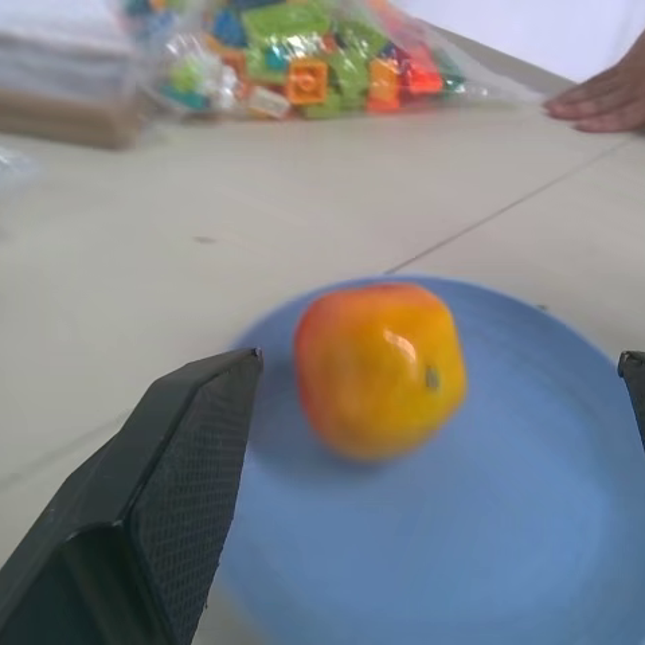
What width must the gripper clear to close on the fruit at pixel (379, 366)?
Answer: Roughly 6 cm
